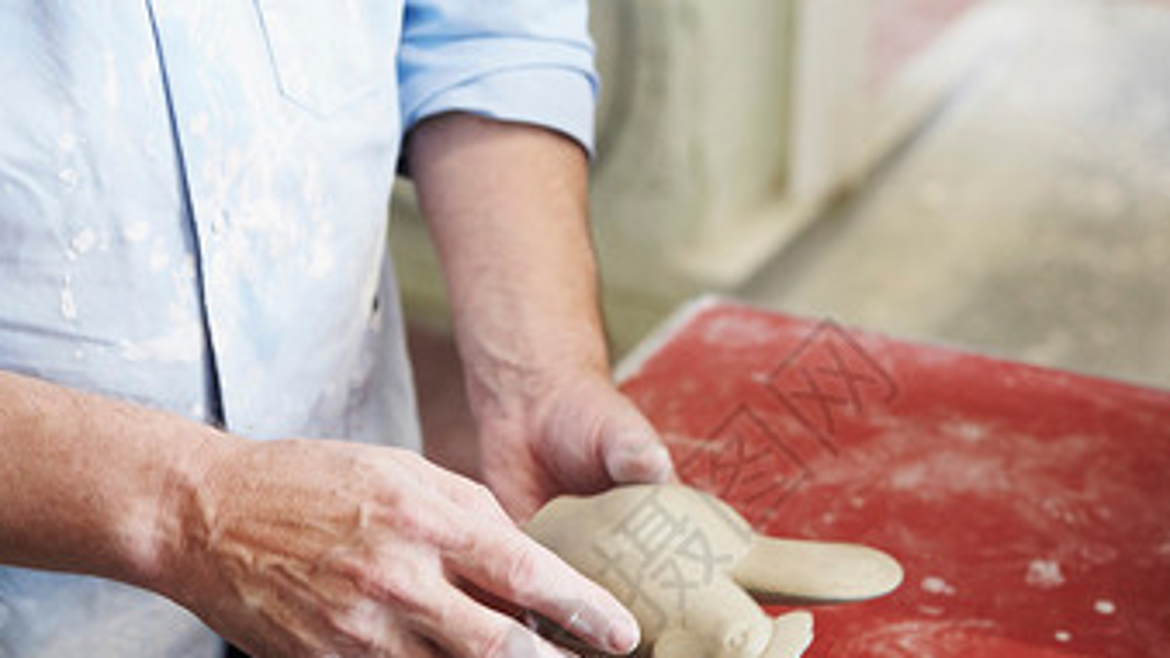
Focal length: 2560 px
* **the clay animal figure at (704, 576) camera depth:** 96.7 cm
